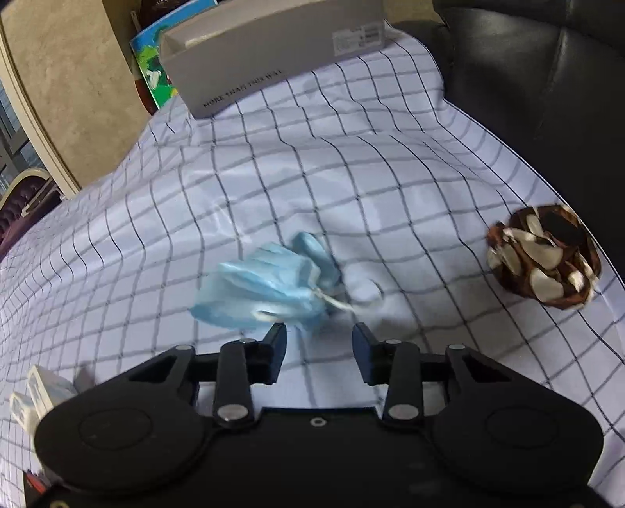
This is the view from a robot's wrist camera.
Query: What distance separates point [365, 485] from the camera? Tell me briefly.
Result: Close to 1.4 inches.
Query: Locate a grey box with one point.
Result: [274, 51]
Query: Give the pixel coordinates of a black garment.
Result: I can't find the black garment in this picture.
